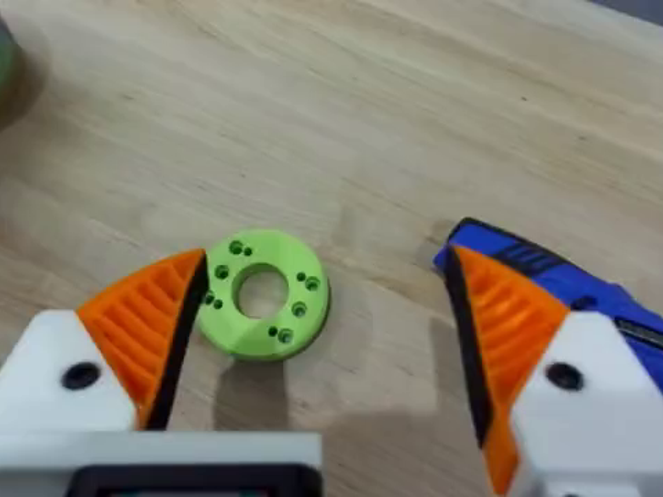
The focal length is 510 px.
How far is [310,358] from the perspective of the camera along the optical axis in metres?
0.336

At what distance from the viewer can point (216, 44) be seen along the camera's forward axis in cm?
42.9

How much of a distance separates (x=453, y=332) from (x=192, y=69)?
297 millimetres

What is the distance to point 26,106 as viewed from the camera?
1.326 feet

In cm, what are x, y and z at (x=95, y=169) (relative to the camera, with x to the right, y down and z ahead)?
(-18.3, -6.2, 38.5)

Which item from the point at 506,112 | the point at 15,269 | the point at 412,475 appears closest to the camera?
the point at 412,475

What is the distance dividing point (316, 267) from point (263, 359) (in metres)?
0.069

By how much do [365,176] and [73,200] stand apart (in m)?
0.222

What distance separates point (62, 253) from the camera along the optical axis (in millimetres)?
359

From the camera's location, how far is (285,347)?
318 millimetres

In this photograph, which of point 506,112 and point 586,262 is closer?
point 586,262

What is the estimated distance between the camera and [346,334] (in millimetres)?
342

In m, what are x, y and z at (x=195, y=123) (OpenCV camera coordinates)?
(-0.109, -0.101, 0.400)

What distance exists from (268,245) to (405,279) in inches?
3.87

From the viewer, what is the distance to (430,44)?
43.1 cm

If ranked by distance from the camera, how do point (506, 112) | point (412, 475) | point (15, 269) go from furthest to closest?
point (506, 112)
point (15, 269)
point (412, 475)

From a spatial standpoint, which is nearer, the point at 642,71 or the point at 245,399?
the point at 245,399

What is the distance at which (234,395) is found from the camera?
1.073ft

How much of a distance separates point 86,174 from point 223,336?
17.7 cm

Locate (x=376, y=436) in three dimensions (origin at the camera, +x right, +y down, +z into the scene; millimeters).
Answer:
(28, 118, 320)

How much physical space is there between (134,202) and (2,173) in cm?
11.1

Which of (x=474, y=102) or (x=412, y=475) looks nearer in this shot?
(x=412, y=475)

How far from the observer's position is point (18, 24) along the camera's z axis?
0.436 metres
